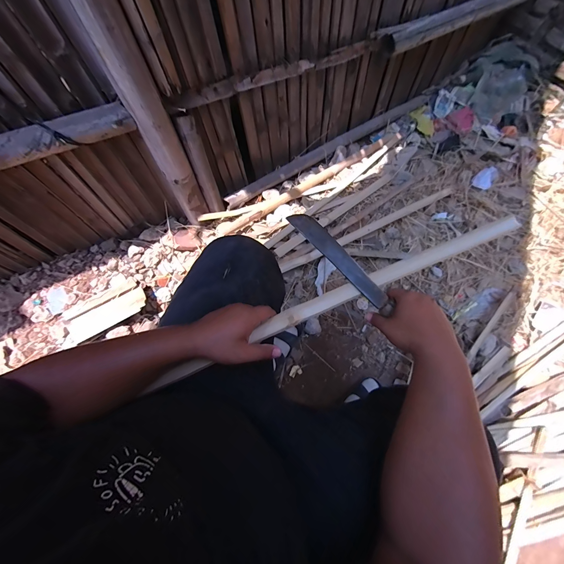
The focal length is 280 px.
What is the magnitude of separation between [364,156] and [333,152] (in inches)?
4.80

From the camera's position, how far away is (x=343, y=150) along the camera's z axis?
1.033m

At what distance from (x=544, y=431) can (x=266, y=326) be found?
2.513 feet

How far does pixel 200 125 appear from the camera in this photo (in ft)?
2.379

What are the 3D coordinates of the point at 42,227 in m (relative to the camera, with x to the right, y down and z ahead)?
(-0.643, -0.145, 0.750)

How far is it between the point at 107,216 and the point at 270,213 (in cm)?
48.8

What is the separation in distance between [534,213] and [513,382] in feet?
1.926

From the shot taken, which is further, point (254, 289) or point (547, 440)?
point (547, 440)

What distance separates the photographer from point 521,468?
0.666 meters

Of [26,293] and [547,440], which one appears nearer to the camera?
[547,440]

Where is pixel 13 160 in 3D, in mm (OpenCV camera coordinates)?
(-529, -239, 552)

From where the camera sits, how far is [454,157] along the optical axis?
3.397 ft

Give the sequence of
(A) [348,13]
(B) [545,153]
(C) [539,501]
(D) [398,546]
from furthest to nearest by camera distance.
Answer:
(B) [545,153] → (A) [348,13] → (C) [539,501] → (D) [398,546]

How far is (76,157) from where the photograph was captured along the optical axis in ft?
2.090

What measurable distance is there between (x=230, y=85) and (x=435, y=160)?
774mm

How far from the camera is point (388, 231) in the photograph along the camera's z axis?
0.944 metres

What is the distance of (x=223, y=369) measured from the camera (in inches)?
16.59

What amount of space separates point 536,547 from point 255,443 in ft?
2.538

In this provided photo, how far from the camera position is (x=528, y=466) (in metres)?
0.663

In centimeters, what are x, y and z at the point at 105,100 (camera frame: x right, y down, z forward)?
(-37.2, -38.2, 59.2)

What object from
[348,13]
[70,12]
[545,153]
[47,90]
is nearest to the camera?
[70,12]

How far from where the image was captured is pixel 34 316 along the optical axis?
0.789 metres
